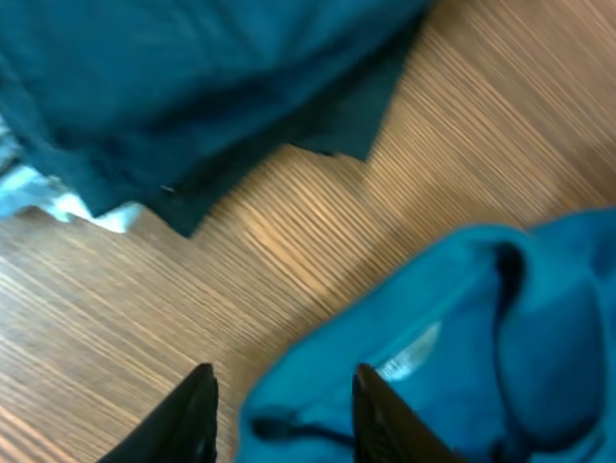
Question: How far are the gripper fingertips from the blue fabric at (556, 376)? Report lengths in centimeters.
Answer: About 16.8 cm

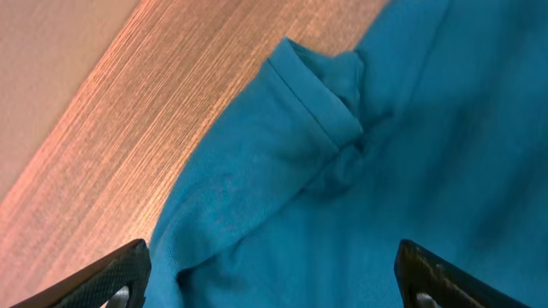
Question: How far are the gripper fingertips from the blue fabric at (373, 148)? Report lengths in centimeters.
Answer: About 11.6 cm

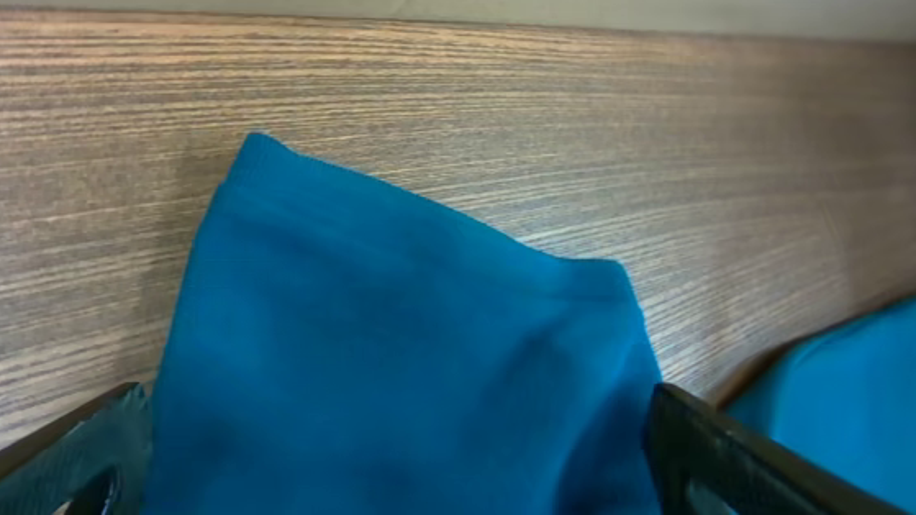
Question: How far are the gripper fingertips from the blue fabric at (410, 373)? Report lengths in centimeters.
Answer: About 8.0 cm

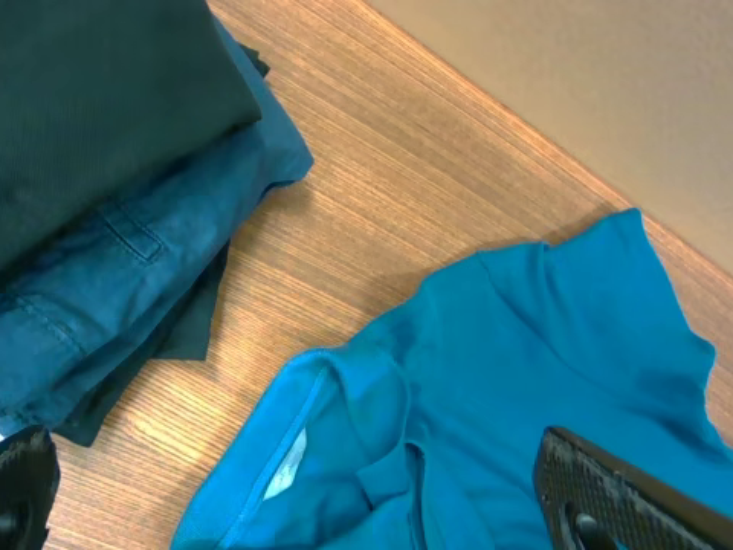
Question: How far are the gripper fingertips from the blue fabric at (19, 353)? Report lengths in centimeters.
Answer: About 15.5 cm

